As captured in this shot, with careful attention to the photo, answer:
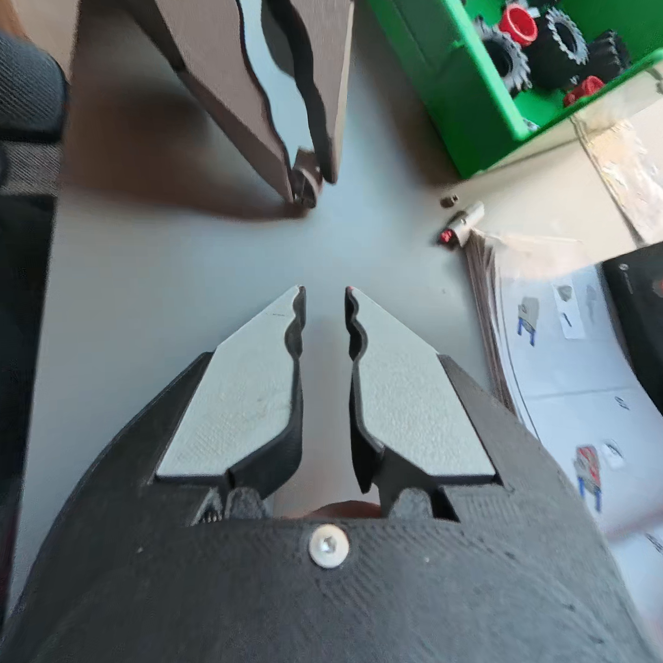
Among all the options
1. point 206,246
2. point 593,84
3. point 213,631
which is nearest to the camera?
point 213,631

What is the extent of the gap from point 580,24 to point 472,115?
29.4 centimetres

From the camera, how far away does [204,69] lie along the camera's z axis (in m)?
0.11

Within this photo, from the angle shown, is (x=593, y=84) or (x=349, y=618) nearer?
(x=349, y=618)

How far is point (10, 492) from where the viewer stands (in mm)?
177

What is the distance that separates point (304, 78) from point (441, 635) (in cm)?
16.5

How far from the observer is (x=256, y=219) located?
0.16m

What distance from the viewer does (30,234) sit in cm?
27.6

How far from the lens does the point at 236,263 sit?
15.0 cm

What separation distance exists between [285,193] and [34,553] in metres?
0.16

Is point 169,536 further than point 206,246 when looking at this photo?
No

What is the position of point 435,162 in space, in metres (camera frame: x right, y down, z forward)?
(0.069, -0.114, 0.215)

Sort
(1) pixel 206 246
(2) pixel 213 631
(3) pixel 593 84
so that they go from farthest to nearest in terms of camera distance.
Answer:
(3) pixel 593 84 → (1) pixel 206 246 → (2) pixel 213 631

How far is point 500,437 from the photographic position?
0.07 m

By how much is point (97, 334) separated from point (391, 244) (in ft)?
0.49

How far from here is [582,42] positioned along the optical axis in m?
0.27

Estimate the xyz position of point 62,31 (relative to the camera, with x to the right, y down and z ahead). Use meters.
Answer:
(-0.729, -0.816, 0.844)

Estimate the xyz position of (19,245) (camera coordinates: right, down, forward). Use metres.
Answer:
(-0.262, -0.074, 0.268)

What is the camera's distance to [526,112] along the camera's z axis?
0.865ft

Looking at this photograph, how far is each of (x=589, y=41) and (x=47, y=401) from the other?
526 millimetres

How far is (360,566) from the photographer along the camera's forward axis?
49 mm

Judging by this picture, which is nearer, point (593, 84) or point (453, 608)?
point (453, 608)

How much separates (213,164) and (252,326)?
0.10m
